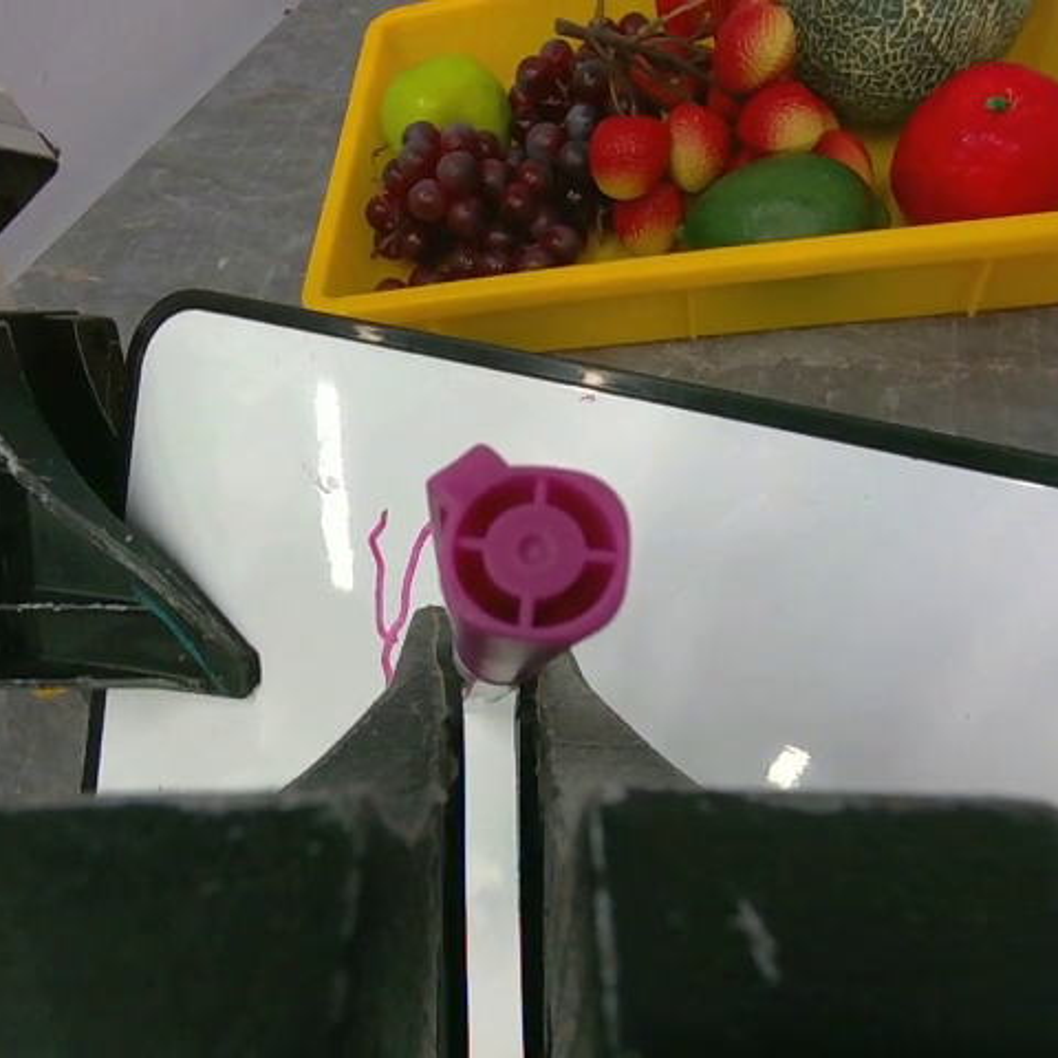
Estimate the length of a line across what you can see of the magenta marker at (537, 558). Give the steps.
True size ≈ 1.5 cm
Edge pixels: (439, 575), (628, 543)
Size in pixels = √((628 − 439)² + (575 − 543)²) = 192 px
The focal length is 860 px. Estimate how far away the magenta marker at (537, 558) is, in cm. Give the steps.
Depth = focal length × true size / size in pixels = 860 × 1.5 / 192 = 6.7 cm
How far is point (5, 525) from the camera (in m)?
0.24
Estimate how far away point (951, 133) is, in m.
0.37
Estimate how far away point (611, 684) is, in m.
0.20
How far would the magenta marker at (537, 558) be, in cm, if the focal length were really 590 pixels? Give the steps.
Depth = focal length × true size / size in pixels = 590 × 1.5 / 192 = 4.6 cm
